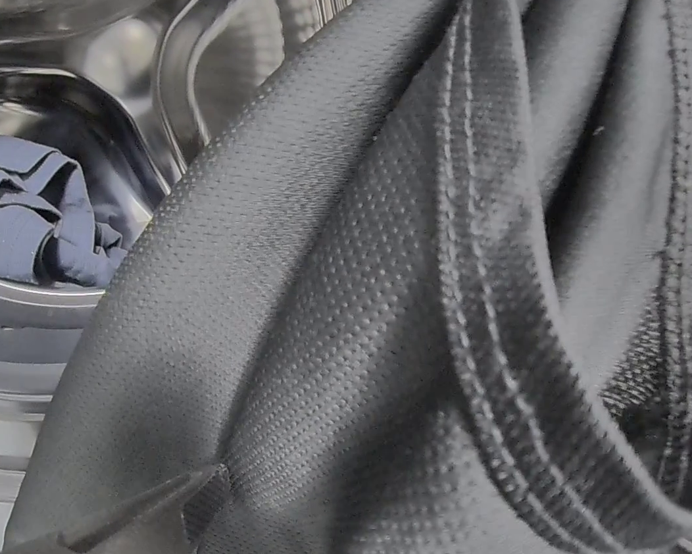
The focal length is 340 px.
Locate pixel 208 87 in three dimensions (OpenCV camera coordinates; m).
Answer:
(-0.157, -0.213, 0.349)

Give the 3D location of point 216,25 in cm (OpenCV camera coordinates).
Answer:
(-14.5, -27.4, 31.7)

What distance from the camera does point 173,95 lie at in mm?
325

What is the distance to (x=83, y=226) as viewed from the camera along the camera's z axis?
0.256 meters

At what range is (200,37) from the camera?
1.016 feet

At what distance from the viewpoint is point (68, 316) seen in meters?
0.171

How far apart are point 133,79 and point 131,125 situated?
0.157 feet

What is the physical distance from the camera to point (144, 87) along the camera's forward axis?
0.303m

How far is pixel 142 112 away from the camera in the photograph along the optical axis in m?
0.316

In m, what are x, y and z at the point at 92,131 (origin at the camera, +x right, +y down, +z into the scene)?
(-0.286, -0.164, 0.323)

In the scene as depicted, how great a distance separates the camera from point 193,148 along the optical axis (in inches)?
14.63

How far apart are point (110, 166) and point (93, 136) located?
0.043 metres

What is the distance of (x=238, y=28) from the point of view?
0.338m

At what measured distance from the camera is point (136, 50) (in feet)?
0.916
